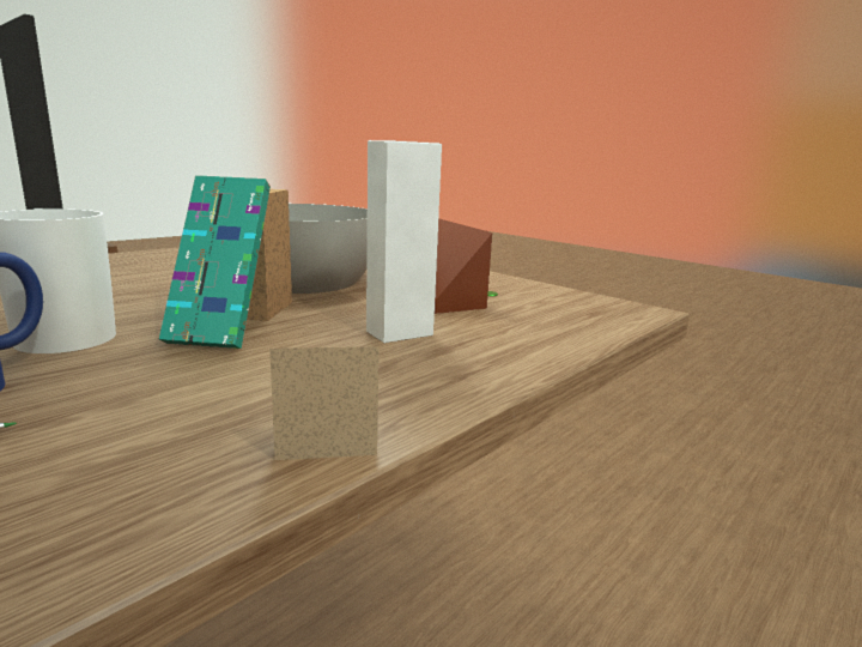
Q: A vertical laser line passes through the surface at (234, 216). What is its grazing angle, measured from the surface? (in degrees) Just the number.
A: 33
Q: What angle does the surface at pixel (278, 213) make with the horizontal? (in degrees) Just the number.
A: 90
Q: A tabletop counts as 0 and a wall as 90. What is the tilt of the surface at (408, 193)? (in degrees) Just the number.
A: 90
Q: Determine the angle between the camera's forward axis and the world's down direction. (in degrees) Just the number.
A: 73
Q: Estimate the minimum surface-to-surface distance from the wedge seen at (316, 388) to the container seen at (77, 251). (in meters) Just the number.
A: 0.225
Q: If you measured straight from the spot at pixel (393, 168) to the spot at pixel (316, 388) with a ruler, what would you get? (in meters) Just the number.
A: 0.216
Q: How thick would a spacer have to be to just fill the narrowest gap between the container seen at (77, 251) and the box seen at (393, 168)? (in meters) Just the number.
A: 0.205
